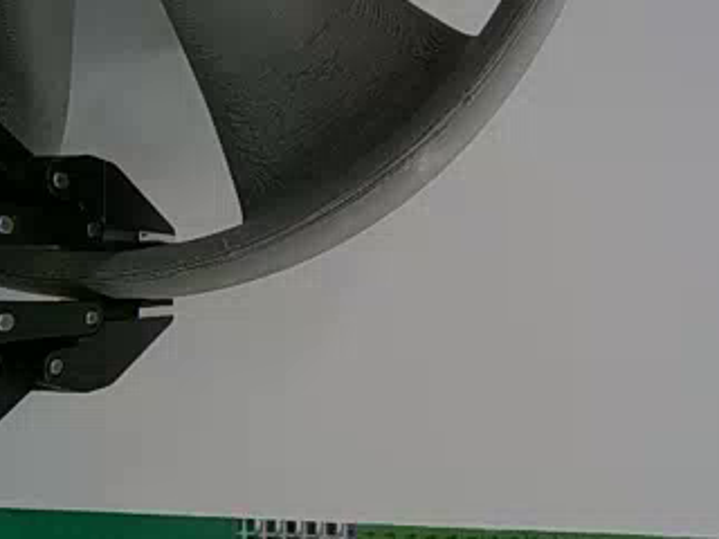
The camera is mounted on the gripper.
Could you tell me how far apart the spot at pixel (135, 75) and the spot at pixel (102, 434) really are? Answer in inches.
7.9 inches.

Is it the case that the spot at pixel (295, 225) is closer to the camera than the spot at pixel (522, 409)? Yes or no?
Yes.

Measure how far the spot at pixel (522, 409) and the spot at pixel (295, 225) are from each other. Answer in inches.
7.9 inches.

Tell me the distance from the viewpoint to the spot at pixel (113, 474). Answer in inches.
10.8 inches.

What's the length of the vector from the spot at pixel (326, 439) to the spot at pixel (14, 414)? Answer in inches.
7.0 inches.

